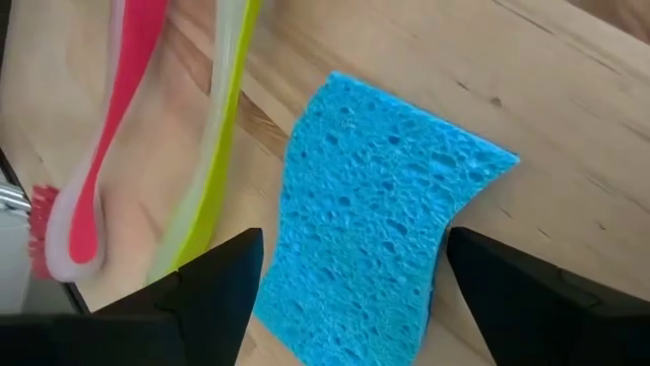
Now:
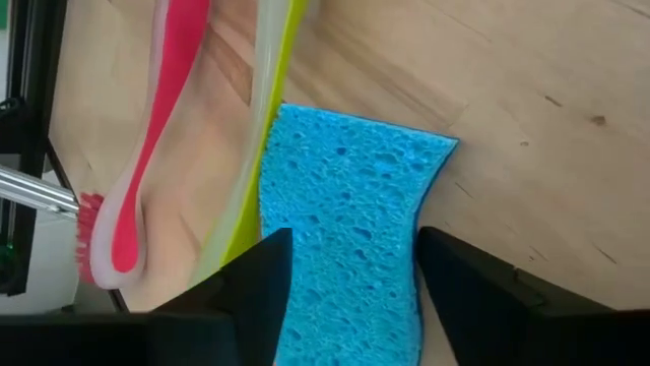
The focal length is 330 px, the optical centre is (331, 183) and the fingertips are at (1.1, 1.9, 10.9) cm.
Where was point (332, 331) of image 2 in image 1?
[340, 312]
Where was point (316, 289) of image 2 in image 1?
[331, 269]
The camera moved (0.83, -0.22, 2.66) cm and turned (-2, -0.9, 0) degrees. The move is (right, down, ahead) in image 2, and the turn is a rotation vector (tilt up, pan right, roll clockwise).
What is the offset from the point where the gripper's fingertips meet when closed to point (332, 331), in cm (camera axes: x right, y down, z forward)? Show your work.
Same point in image 1: (340, 312)
Lens distortion: small
Corrected for the turn = (340, 312) rotated by (2, 0.9, 0) degrees = (345, 299)
Parallax in y = 299 - 331 = -32 px
Pixels from centre = 299 - 183 = 116 px
Depth = (focal length × move down - pixels from centre × move ahead) / parallax = (330 × (-0.22) - 116 × 2.66) / (-32) = (-72.6 - 308.56) / (-32) = -381.16 / (-32) = 11.9 cm
Right of the camera = (x - centre x) × depth / focal length = (332 - 331) × 11.9 / 330 = 0.0 cm
Down from the camera = (y - centre y) × depth / focal length = (331 - 183) × 11.9 / 330 = 5.3 cm
Offset = (right, down, depth) - fingertips = (0.0, 5.3, 11.9) - (1.1, 1.9, 10.9) = (-1.1, 3.4, 1.0) cm
Would closing now pinch that exact spot? no
